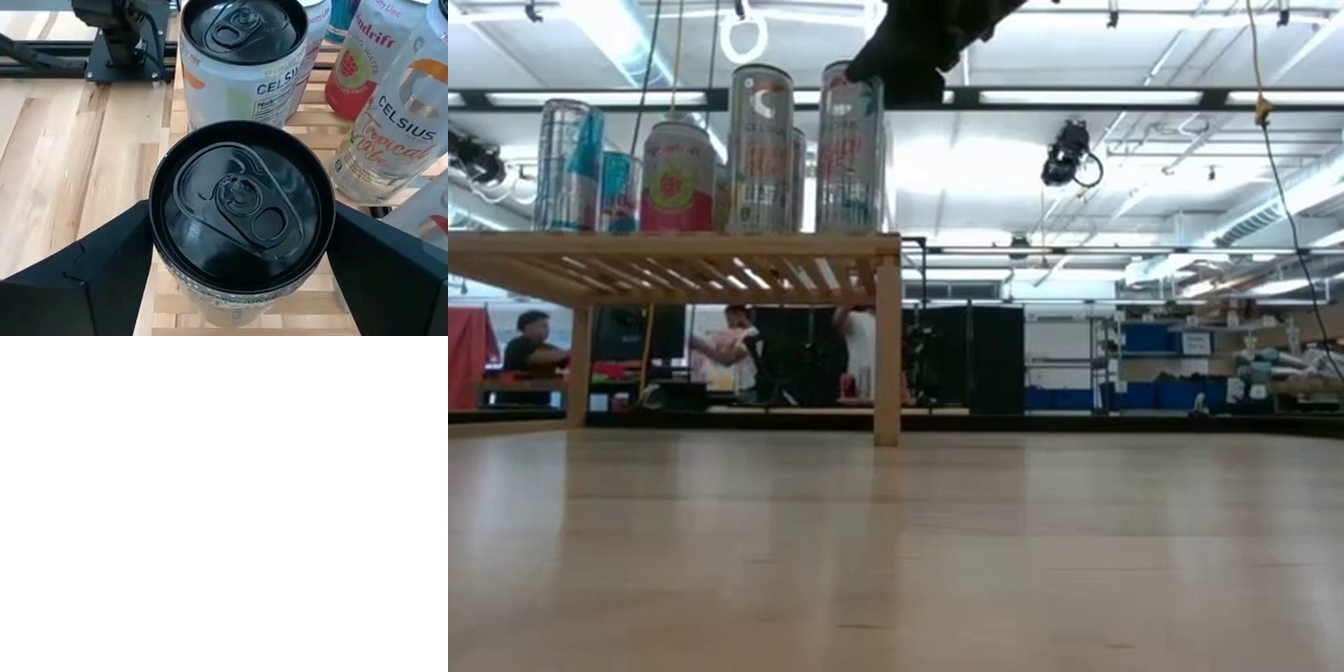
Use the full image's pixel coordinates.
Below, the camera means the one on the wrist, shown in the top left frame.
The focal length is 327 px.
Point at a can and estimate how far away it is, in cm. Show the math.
Pixel: (242, 210)
Edges: (191, 133), (292, 291)
Span in the image = √((292 - 191)² + (291 - 133)²) = 188 px
Actual span ≈ 5.3 cm
Depth = focal length · actual span / span in the image = 327 · 5.3 / 188 = 9.2 cm
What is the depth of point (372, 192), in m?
0.24
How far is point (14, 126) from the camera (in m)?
0.51
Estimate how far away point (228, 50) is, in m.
0.13
